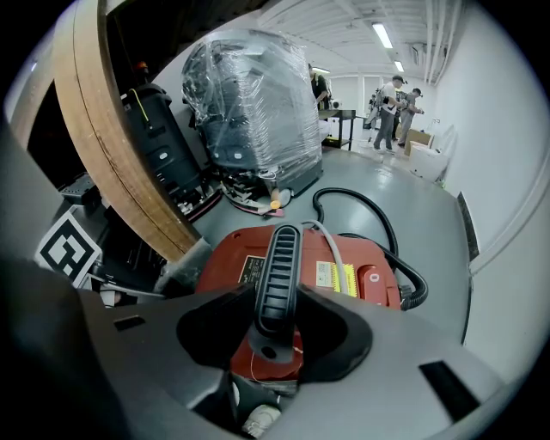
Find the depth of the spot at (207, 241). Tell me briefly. Roughly 0.796 metres.
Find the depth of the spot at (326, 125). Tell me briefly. Roughly 1.048 metres.
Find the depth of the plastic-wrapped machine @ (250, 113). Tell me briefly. Roughly 0.477 metres.
